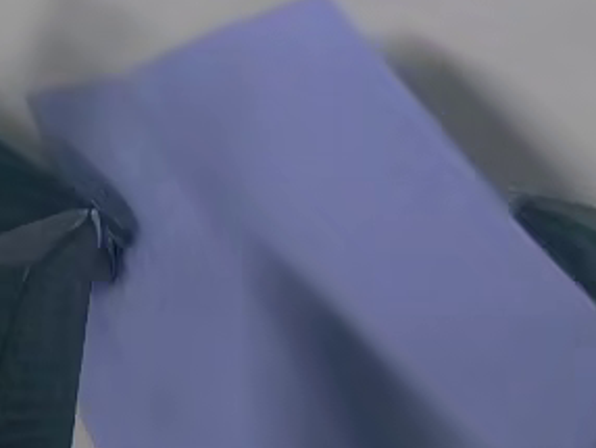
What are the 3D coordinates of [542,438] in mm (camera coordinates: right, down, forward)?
(23, 20, 82)

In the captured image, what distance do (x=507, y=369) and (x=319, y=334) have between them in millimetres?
26

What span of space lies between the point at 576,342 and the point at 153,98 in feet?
0.277

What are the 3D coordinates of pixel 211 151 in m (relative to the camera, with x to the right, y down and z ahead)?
(-0.013, -0.011, 0.125)

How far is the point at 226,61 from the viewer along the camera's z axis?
5.12 inches

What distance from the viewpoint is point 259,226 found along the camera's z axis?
0.375 ft

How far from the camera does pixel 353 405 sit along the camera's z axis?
0.097 meters

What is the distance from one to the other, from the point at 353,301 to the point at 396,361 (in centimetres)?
1.0

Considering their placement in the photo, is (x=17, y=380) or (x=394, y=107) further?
(x=394, y=107)

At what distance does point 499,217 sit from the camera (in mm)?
95

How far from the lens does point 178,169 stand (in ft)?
0.425

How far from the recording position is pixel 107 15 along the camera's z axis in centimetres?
18.9

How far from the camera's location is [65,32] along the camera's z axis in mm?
199

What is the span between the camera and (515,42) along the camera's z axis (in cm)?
11.2

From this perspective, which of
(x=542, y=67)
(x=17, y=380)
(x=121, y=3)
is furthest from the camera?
(x=121, y=3)

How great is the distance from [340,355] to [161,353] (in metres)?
0.030

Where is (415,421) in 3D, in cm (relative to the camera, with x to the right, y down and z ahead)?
(1.2, 2.1, 9.1)

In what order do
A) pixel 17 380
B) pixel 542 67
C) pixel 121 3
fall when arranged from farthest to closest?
pixel 121 3 > pixel 542 67 > pixel 17 380

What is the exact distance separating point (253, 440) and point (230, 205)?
0.109 feet

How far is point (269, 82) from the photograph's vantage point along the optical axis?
0.121m

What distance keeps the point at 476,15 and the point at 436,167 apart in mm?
28

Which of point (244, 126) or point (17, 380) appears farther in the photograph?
point (244, 126)

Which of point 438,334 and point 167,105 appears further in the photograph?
point 167,105
